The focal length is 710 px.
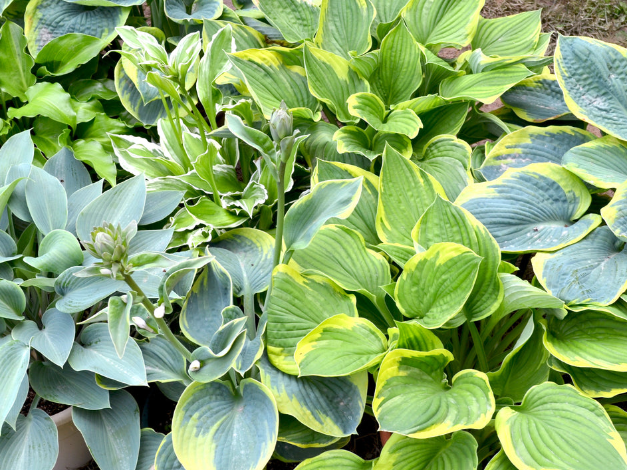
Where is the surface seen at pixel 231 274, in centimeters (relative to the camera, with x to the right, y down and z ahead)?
(-18, 9, 156)

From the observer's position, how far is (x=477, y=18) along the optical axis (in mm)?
2016

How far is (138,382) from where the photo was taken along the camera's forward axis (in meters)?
1.32

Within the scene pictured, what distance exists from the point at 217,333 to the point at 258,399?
6.3 inches

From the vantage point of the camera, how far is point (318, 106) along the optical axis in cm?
192

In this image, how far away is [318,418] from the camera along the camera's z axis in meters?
1.37

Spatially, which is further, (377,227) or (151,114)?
(151,114)

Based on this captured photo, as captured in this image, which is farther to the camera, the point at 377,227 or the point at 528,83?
the point at 528,83

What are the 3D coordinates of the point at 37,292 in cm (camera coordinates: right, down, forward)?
(-62, 13, 162)

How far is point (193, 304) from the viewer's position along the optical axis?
1.46 m

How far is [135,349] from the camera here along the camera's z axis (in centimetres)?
136

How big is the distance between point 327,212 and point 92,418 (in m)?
0.65

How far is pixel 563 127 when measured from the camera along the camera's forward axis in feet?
5.73

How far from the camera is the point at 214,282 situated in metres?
1.48

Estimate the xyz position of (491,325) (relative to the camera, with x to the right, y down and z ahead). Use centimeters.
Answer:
(39, 20, 153)

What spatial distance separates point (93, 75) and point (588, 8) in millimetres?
1891

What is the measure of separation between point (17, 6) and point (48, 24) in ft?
0.59

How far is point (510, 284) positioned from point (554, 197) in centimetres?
34

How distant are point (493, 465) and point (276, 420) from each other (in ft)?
1.34

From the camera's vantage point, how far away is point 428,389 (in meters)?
1.31

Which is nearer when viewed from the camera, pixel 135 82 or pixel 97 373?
pixel 97 373
